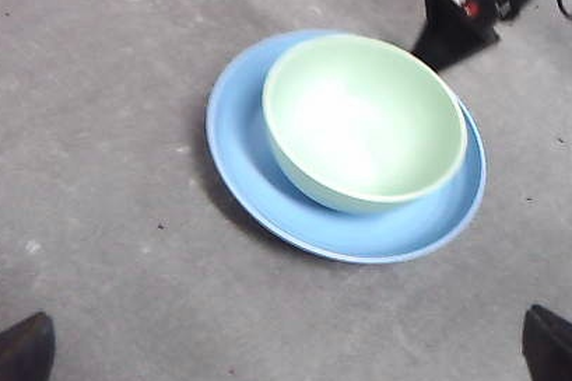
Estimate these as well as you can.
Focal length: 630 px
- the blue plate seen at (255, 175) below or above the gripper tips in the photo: above
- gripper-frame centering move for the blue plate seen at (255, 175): 0.027 metres left / 0.090 metres down
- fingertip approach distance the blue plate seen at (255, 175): 0.323 metres
